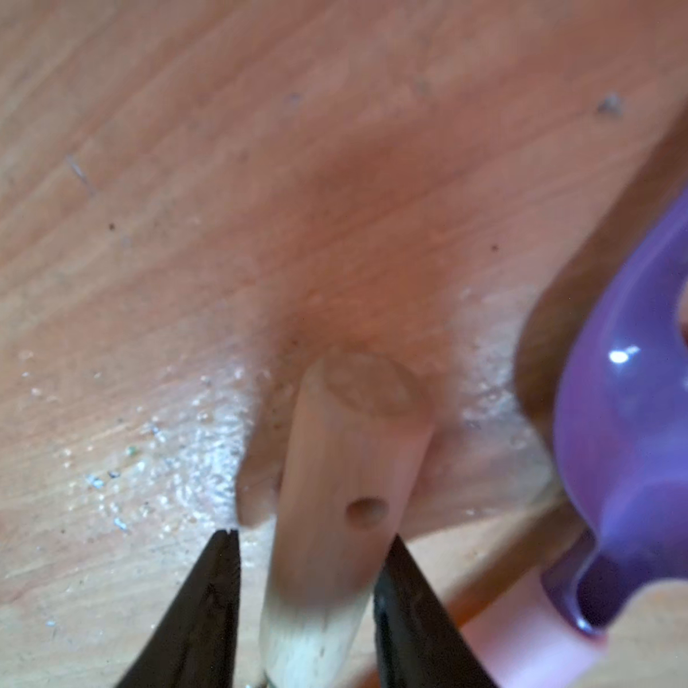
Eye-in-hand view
planar TCP move to the pink handle (centimeters; use signs: + is right and down) = [4.7, 0.7]
